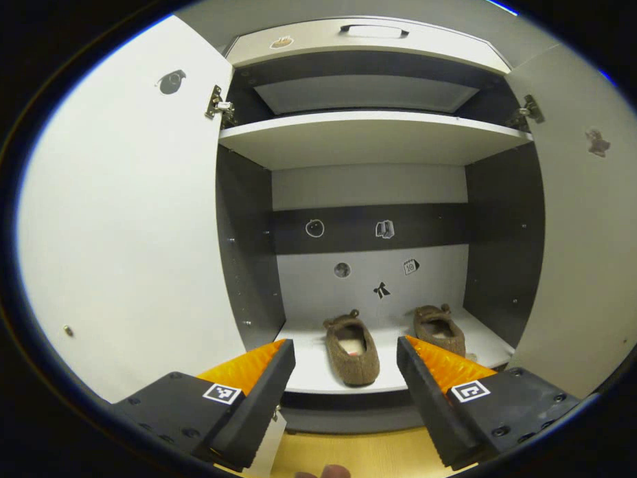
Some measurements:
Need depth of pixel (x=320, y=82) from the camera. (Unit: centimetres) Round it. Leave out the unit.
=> 36
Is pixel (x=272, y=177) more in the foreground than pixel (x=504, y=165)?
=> no
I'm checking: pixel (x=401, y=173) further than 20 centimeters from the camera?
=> yes
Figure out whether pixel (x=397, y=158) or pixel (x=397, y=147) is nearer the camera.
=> pixel (x=397, y=147)
